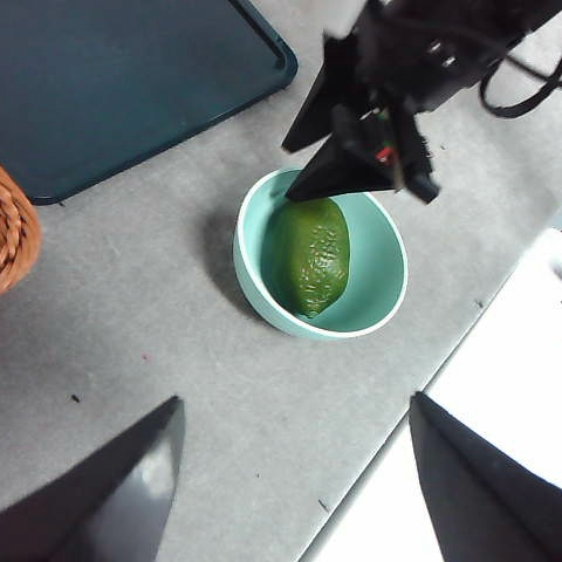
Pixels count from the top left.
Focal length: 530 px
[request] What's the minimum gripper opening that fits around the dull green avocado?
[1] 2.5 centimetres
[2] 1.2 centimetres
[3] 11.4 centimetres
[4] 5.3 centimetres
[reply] [4]
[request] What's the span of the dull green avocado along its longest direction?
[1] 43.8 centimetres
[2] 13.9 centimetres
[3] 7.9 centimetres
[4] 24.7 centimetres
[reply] [3]
